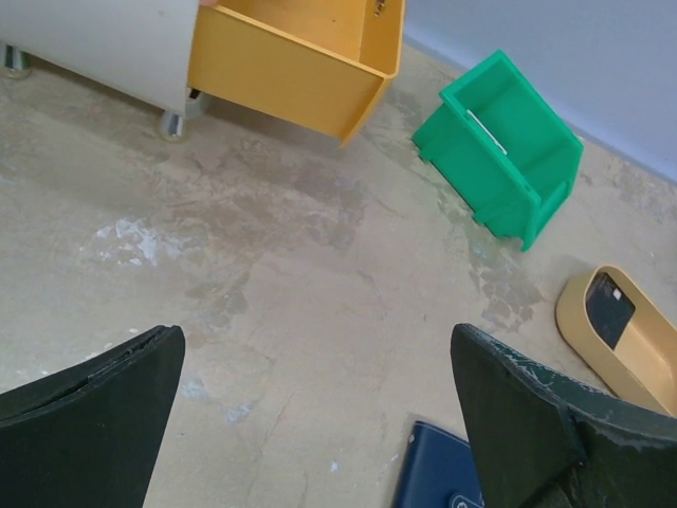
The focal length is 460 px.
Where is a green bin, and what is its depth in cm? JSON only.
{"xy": [476, 147], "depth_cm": 44.1}
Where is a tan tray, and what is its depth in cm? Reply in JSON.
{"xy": [654, 373], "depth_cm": 52.3}
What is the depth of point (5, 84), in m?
0.35
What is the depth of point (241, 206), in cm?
39.3
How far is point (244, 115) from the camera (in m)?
0.42
